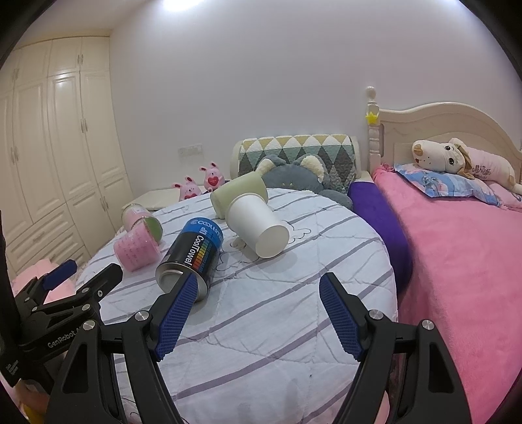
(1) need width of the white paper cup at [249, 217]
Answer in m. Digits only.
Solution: 0.057
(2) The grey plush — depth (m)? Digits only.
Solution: 0.942
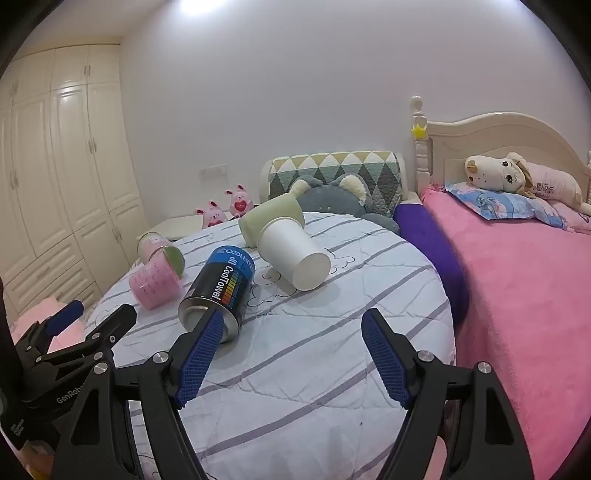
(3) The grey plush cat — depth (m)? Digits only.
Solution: 0.931
